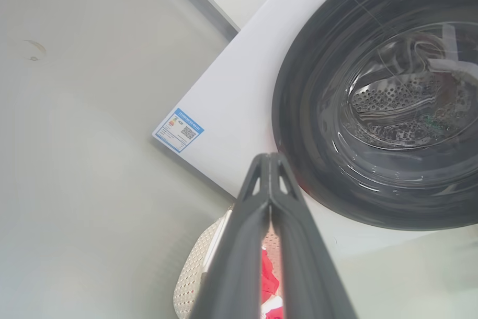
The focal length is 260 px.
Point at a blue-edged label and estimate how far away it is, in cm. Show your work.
Location: (180, 131)
Opposite edges: (167, 120), (190, 142)
Size in pixels = sqrt((190 - 167)^2 + (142 - 120)^2) = 32 px
Real size ≈ 6.8 cm
Depth = focal length * real size / size in pixels = 260 * 6.8 / 32 = 55.2 cm
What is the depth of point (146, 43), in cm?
74.5
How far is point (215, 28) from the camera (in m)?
1.088
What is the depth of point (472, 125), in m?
0.413
